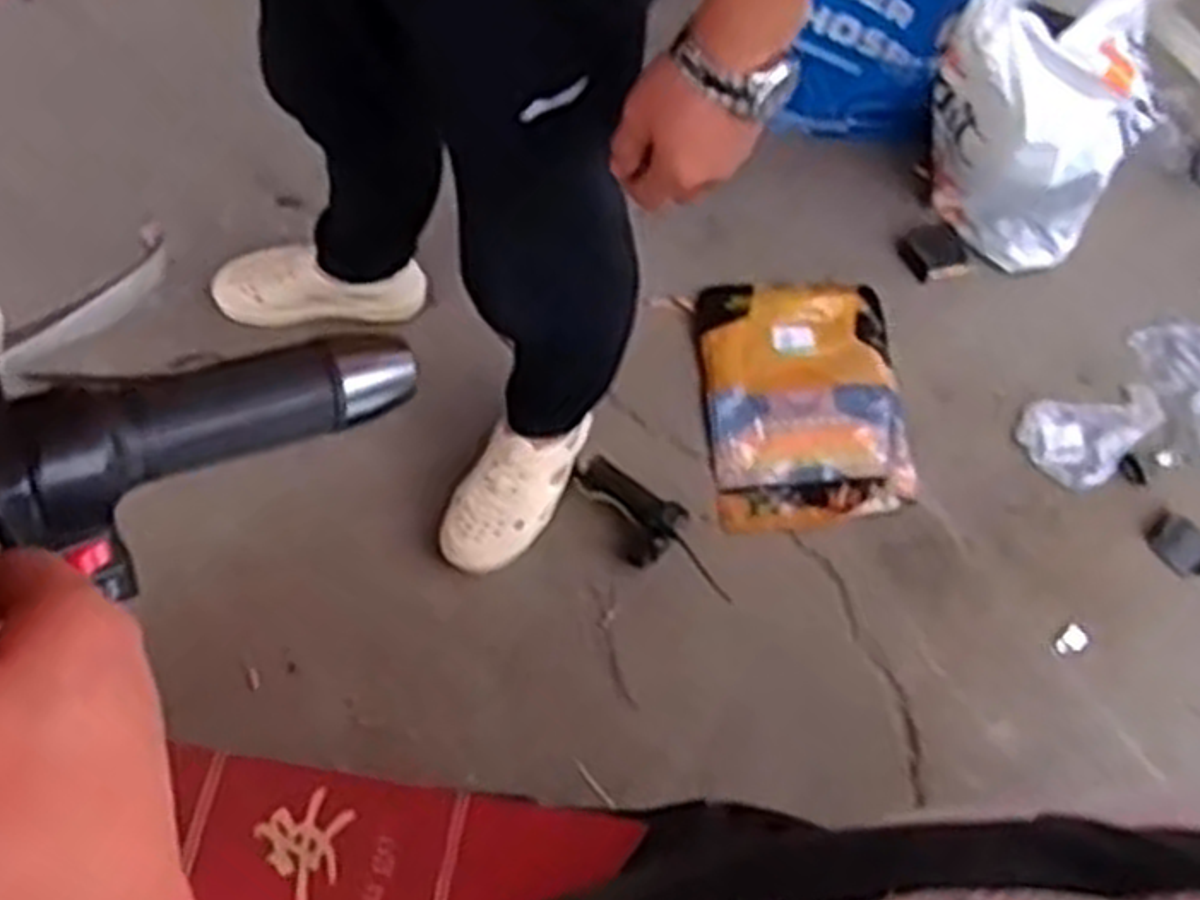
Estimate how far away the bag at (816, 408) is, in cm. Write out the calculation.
Edge pixels: (800, 284), (800, 532)
Physical size ≈ 29.1 cm
Size in the image = 532 - 284 = 248 px
Focal length ≈ 1260 px
Distance from the camera = focal length × physical size / size in the image = 1260 × 29.1 / 248 = 147.8 cm
